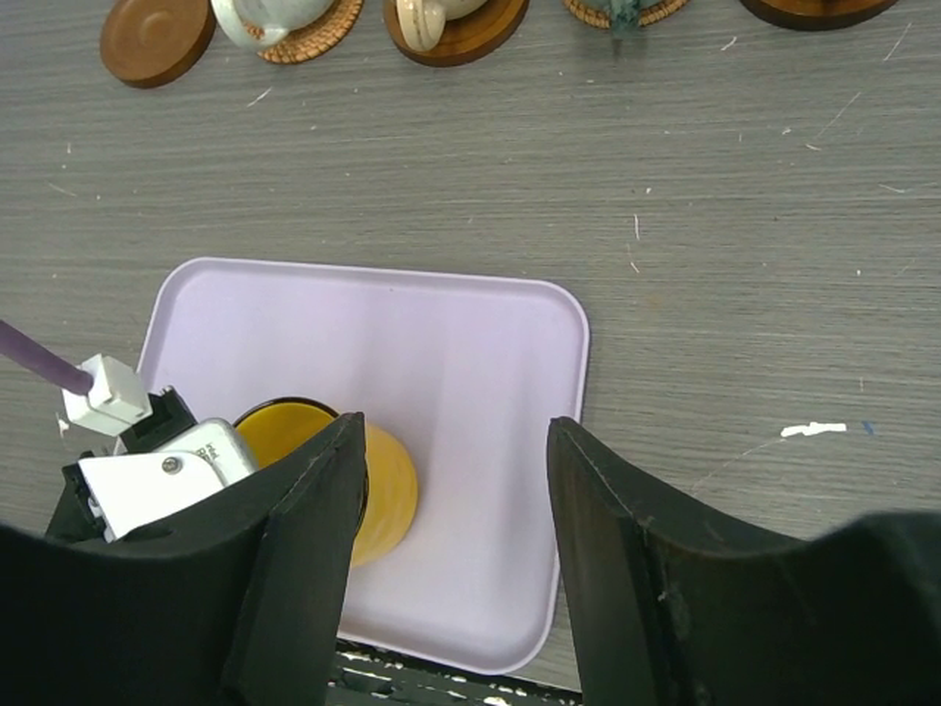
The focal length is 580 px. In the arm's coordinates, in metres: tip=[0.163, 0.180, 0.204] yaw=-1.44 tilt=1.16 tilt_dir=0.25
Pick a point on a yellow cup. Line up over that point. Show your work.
Yellow cup: at (275, 427)
Spot straight below the gripper: (550, 478)
Gap right in the image: about -0.132 m
Gap up in the image: about 0.024 m
Image right, in the arm's axes = (cos(yaw), sin(yaw)) = (cos(-1.44), sin(-1.44)) = (0.130, -0.991)
Image up, in the arm's axes = (-sin(yaw), cos(yaw)) = (0.991, 0.130)
Move = gap right * image right + gap up * image up = -0.132 * (0.130, -0.991) + 0.024 * (0.991, 0.130) = (0.007, 0.134) m
Goal = tip + move = (0.163, 0.180) + (0.007, 0.134) = (0.170, 0.314) m
Distance to move = sqrt(0.007^2 + 0.134^2) = 0.134 m
Lined up to begin with (within 0.02 m)? 0.134 >= 0.02, so no
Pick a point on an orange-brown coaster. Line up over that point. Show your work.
Orange-brown coaster: at (468, 37)
Spot straight below the gripper: (550, 478)
Gap right in the image: about -0.042 m
Gap up in the image: about 0.305 m
Image right, in the arm's axes = (cos(yaw), sin(yaw)) = (cos(-1.44), sin(-1.44)) = (0.130, -0.991)
Image up, in the arm's axes = (-sin(yaw), cos(yaw)) = (0.991, 0.130)
Move = gap right * image right + gap up * image up = -0.042 * (0.130, -0.991) + 0.305 * (0.991, 0.130) = (0.297, 0.081) m
Goal = tip + move = (0.163, 0.180) + (0.297, 0.081) = (0.460, 0.261) m
Distance to move = sqrt(0.297^2 + 0.081^2) = 0.308 m
Lined up to begin with (within 0.02 m)? 0.308 >= 0.02, so no
